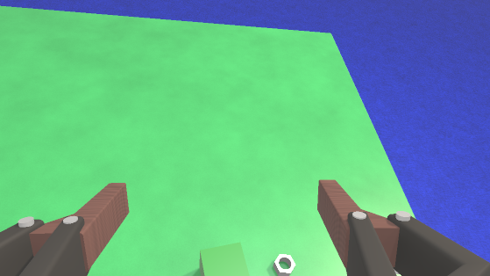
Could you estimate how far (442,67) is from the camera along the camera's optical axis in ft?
6.707

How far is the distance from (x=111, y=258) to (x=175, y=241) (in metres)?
0.043

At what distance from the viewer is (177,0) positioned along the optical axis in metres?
2.276

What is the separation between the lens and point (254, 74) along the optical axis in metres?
0.392

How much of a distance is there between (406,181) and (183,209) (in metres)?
1.322

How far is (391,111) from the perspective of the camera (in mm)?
1683

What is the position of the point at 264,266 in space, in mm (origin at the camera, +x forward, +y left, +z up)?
(232, -13, -90)

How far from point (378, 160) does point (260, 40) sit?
227 millimetres

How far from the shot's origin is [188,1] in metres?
2.287

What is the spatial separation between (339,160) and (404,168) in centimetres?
125.5

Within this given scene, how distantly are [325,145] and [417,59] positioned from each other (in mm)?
2086

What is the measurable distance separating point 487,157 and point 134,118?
5.615 feet

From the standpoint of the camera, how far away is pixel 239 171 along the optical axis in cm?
29.0

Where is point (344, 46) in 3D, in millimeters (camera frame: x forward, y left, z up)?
(2096, -621, 574)

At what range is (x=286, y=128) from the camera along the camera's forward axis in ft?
1.096

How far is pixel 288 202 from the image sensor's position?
10.72 inches

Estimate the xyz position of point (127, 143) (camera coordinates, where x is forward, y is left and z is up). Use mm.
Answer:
(297, 104, -5)

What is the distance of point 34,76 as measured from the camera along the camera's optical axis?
0.347m
